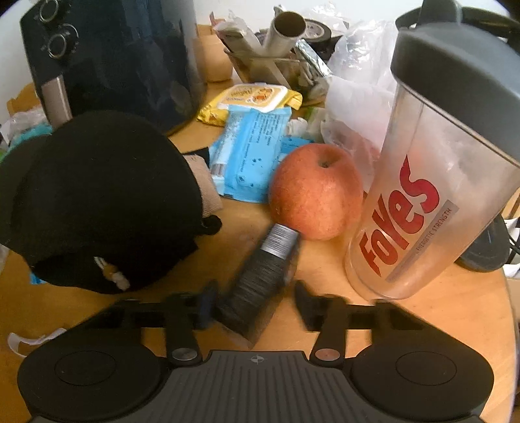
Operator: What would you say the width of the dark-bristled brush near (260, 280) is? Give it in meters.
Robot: 0.027 meters
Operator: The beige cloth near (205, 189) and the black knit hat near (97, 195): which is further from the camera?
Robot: the beige cloth
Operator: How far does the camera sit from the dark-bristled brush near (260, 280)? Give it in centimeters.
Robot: 12.1 centimeters
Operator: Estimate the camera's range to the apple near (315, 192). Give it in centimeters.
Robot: 16.0 centimeters
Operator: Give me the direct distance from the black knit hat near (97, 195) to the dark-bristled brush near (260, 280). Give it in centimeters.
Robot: 10.3 centimeters
